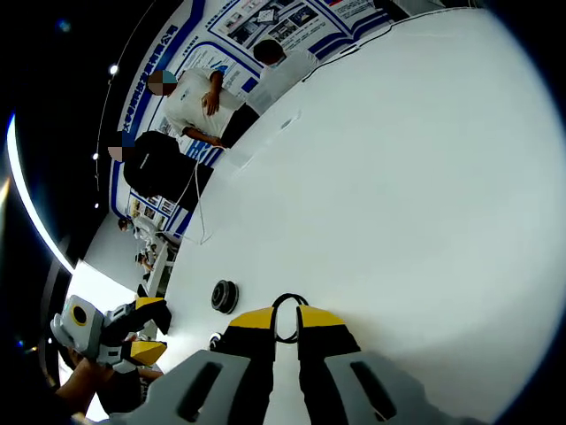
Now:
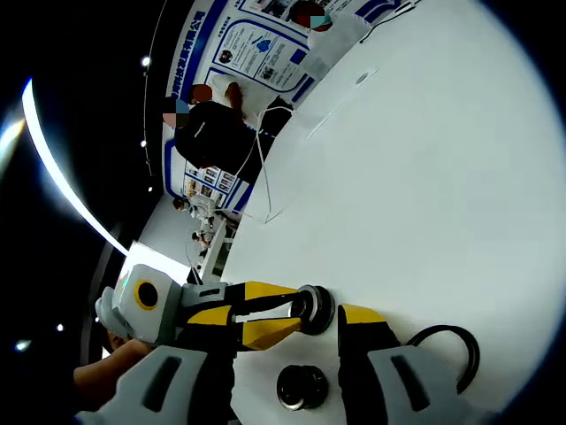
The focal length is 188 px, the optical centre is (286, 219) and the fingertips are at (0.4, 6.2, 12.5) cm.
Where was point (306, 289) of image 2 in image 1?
[221, 283]
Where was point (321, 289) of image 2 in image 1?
[230, 284]
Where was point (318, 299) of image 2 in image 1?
[226, 290]
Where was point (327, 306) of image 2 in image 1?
[232, 295]
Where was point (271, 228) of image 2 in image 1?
[206, 248]
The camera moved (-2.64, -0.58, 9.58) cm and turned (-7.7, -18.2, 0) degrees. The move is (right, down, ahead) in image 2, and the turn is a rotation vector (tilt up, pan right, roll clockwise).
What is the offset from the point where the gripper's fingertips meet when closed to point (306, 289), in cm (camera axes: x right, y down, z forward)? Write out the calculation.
In image 1: (221, 283)
Lens distortion: too large to triangulate
Depth ≈ 14.6 cm
Right of the camera ≈ 1.6 cm
Down from the camera ≈ 5.8 cm
Offset = (right, down, depth) − fingertips = (1.6, 5.8, 14.6) − (0.4, 6.2, 12.5) = (1.2, -0.4, 2.1) cm
Would closing now pinch that exact spot? no
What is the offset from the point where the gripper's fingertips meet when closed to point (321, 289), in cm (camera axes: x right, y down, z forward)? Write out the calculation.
In image 1: (230, 284)
Lens distortion: small
With the camera's turn undone = (230, 284) rotated by (7.7, 18.2, 0) degrees = (292, 255)
Parallax in y = 255 − 289 = -34 px
Pixels from centre = 255 − 219 = 36 px
Depth = (focal length × move down − pixels from centre × move ahead) ÷ parallax = (188 × (-0.58) − 36 × 9.58) ÷ (-34) = (-109.04 − 344.88) ÷ (-34) = -453.92 ÷ (-34) = 13.4 cm
Right of the camera ≈ 2.6 cm
Down from the camera ≈ 5.4 cm
Offset = (right, down, depth) − fingertips = (2.6, 5.4, 13.4) − (0.4, 6.2, 12.5) = (2.2, -0.8, 0.9) cm
Would closing now pinch that exact spot? maybe
